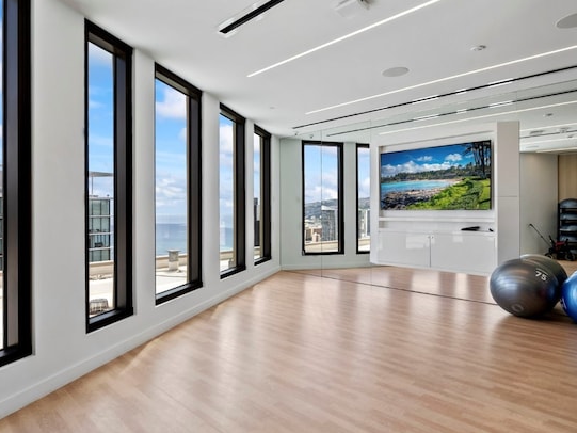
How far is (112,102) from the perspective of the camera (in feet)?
12.9

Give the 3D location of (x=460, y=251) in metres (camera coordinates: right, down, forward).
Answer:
(2.84, 0.58, 6.20)

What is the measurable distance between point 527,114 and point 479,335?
3782 mm

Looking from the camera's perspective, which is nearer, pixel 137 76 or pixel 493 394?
pixel 493 394

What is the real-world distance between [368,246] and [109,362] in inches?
215

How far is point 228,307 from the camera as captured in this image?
18.5ft

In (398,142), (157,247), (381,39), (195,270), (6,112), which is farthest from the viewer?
(398,142)

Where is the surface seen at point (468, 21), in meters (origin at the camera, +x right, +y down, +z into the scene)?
(1.68, -1.82, 3.51)

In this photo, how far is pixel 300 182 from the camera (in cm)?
892

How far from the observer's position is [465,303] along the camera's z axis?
5.83 m

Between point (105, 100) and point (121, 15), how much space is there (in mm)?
929

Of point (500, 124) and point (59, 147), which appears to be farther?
point (500, 124)

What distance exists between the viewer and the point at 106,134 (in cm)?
384

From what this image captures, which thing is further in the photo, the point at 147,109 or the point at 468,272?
the point at 468,272

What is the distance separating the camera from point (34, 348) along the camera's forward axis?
2.85m

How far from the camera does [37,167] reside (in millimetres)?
2880

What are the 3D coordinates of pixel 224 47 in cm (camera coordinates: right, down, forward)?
(-69, -182, 397)

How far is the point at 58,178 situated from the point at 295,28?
2549 millimetres

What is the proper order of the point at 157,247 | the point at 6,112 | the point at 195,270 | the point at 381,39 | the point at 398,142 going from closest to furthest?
the point at 6,112 → the point at 381,39 → the point at 157,247 → the point at 195,270 → the point at 398,142

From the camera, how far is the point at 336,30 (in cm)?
363

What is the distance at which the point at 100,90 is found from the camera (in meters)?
3.85

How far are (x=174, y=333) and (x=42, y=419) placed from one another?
1.90m

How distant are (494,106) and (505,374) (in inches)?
164
